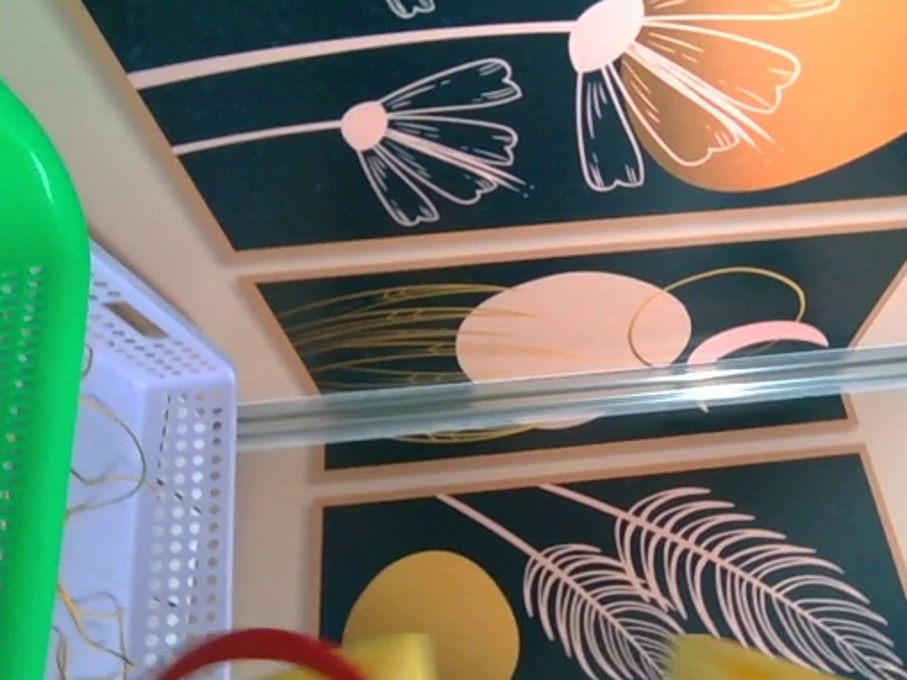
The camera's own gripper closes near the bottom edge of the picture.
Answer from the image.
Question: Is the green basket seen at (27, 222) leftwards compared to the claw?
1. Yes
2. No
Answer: 1

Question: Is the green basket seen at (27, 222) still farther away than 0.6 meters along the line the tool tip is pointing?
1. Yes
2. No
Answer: 2

